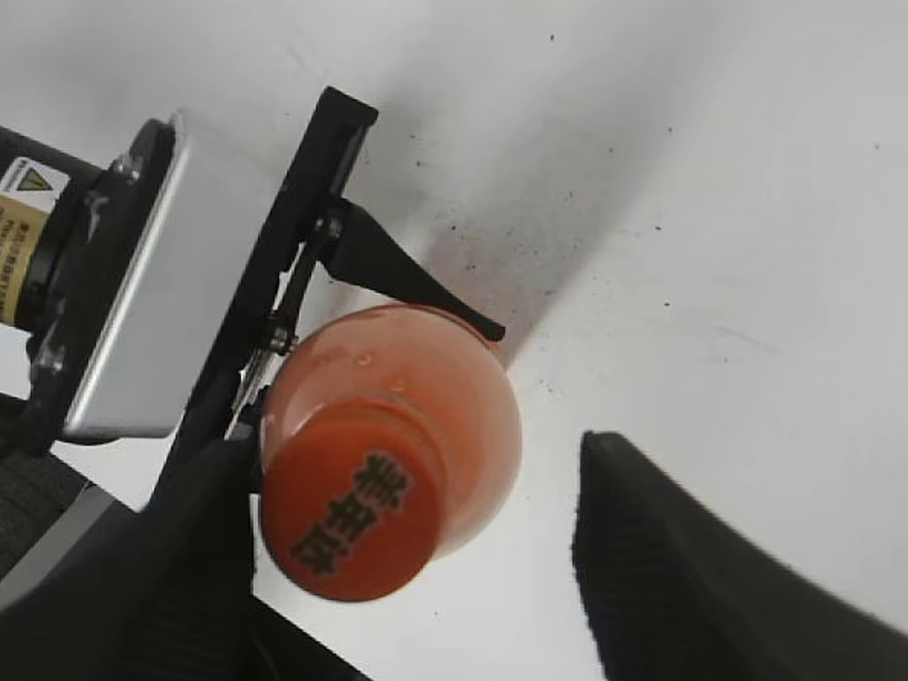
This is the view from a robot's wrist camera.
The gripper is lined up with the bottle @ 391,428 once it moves 0.1in left and 0.6in up.
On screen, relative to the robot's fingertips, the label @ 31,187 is higher.
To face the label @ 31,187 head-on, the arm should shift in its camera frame up.
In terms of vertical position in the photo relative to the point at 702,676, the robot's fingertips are further up.
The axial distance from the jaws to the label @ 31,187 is 4.3in.
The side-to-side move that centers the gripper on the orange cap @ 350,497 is 0.4in left.
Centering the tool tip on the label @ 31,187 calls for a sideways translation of 4.1in left.
